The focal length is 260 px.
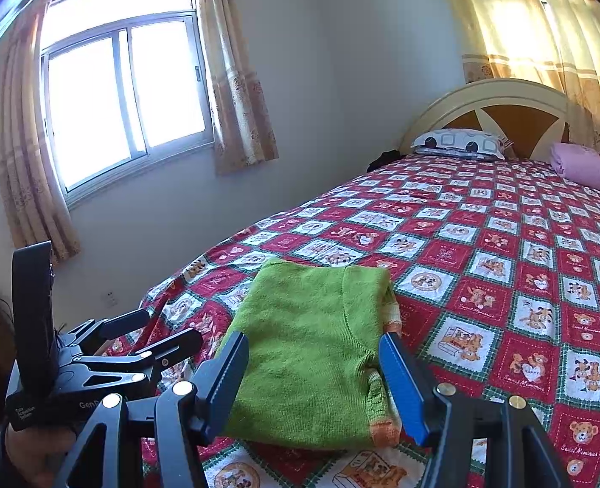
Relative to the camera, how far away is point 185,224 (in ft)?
4.575

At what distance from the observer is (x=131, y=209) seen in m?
1.171

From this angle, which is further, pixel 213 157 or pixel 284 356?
pixel 213 157

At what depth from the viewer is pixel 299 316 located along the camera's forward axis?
32.1 cm

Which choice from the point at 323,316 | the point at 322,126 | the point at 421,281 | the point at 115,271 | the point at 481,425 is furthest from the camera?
the point at 322,126

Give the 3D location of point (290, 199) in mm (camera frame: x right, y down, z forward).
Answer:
(-66, -316, 1836)

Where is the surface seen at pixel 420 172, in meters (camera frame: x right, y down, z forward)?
(0.530, -0.330, 1.044)

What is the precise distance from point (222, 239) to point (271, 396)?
1.427 m

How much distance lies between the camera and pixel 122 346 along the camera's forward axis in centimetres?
41.0

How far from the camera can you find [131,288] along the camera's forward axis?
47.87 inches

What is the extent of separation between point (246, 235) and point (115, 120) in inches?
44.93

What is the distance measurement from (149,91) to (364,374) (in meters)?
1.671

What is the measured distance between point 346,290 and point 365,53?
7.396 feet

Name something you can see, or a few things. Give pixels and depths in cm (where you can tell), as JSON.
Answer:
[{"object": "orange cuff", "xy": [384, 433], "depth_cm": 15.0}, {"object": "window", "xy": [123, 103]}]

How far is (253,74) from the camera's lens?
1.358 metres

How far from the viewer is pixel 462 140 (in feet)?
4.020

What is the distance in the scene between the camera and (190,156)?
4.452 feet

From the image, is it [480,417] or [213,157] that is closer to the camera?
[480,417]
